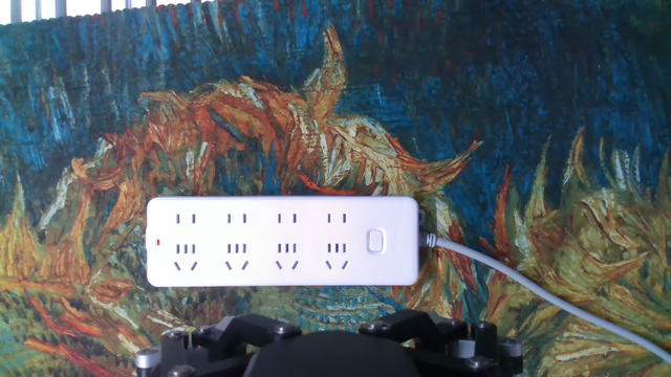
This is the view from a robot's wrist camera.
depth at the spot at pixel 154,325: 42.5 centimetres
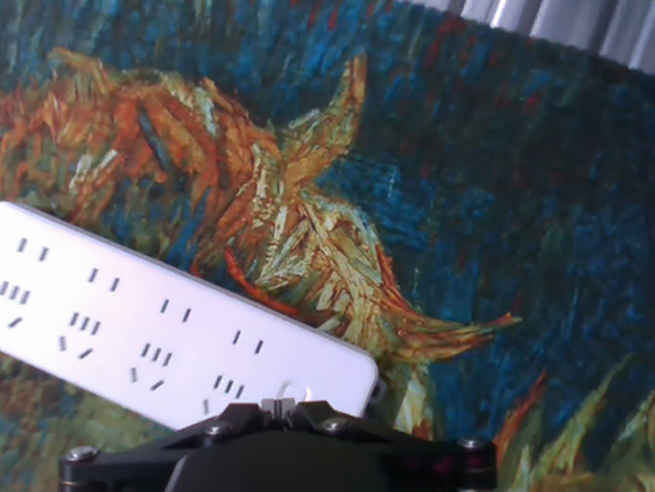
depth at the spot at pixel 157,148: 35.4 centimetres
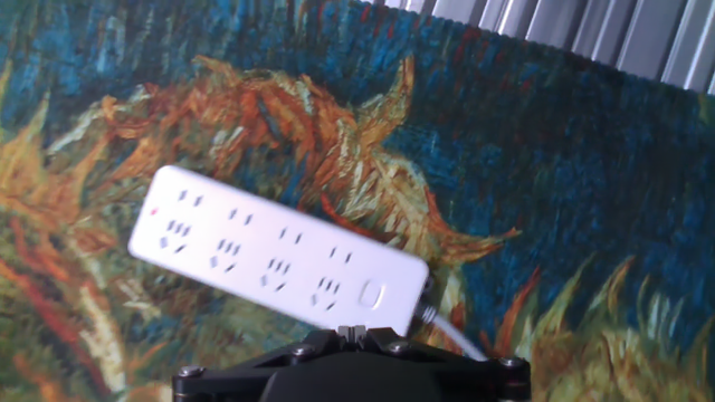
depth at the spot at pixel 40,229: 42.7 centimetres
